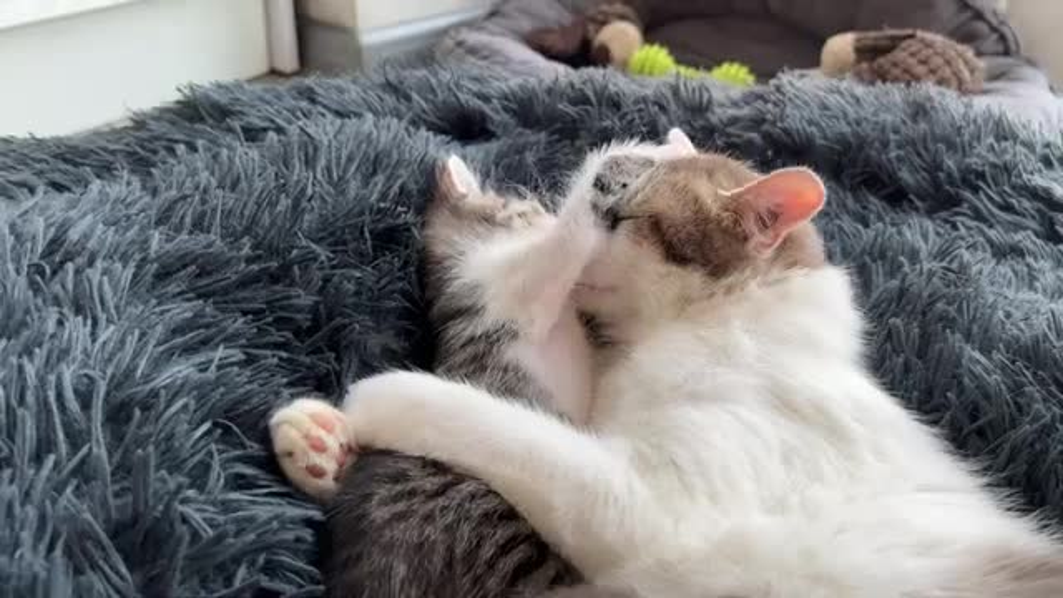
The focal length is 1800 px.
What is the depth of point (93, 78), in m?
1.493
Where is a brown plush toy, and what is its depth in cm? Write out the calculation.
Location: (904, 58)
Edges: (822, 50), (984, 67)
Size in the image = sqrt((984 - 822)^2 + (67 - 50)^2) = 163 px
Physical size ≈ 13.7 cm
Distance = focal length * physical size / size in the image = 1800 * 13.7 / 163 = 151.3 cm
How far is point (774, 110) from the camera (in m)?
1.244
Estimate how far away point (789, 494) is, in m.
0.865
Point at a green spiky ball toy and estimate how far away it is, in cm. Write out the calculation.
Location: (670, 67)
Edges: (628, 60), (756, 78)
Size in the image = sqrt((756 - 628)^2 + (78 - 60)^2) = 129 px
Physical size ≈ 12.0 cm
Distance = focal length * physical size / size in the image = 1800 * 12.0 / 129 = 167.4 cm
